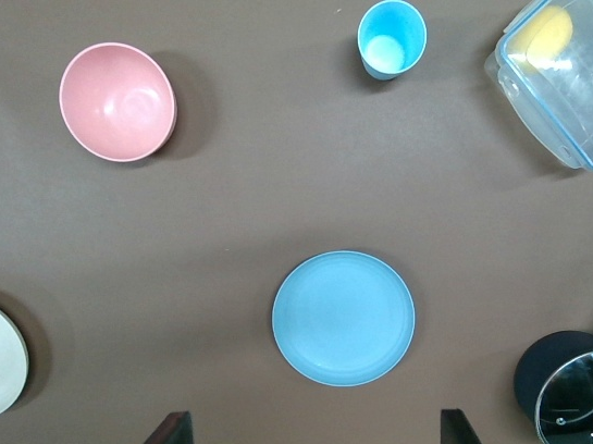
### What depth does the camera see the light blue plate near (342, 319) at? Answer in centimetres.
61.2

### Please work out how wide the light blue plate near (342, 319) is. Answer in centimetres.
20.3

